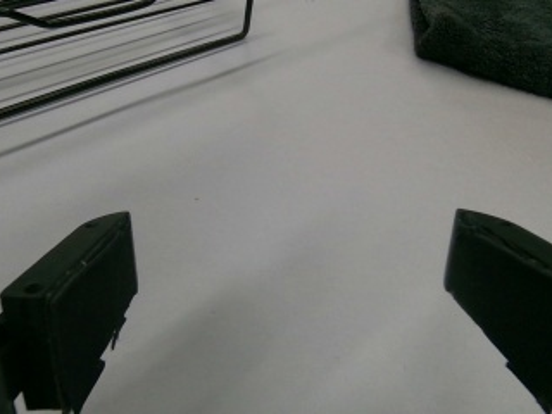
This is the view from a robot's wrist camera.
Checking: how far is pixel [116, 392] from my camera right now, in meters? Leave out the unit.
0.119
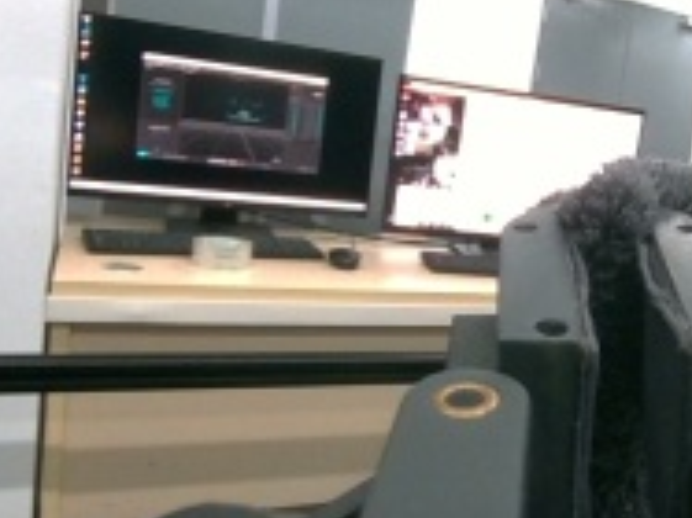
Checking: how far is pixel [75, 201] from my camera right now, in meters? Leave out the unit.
1.743
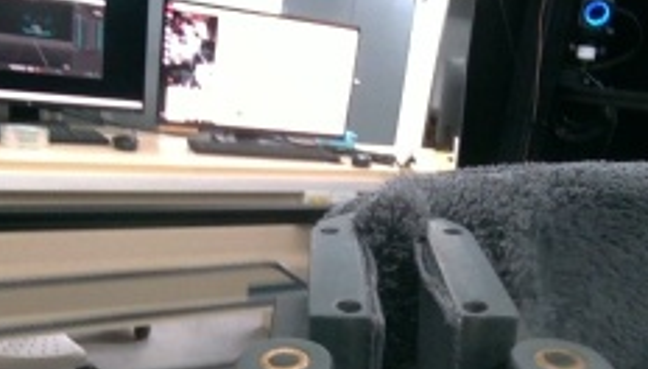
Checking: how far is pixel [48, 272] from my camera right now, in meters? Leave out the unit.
1.366
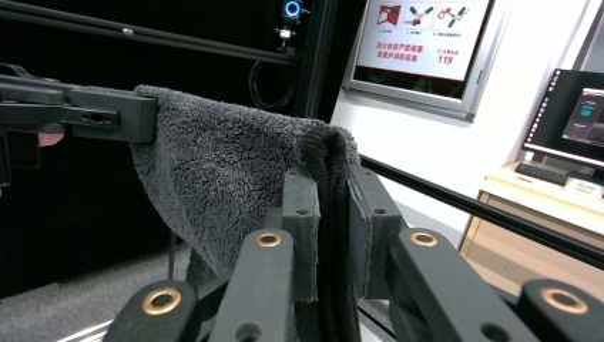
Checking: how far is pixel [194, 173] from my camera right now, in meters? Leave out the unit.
0.162
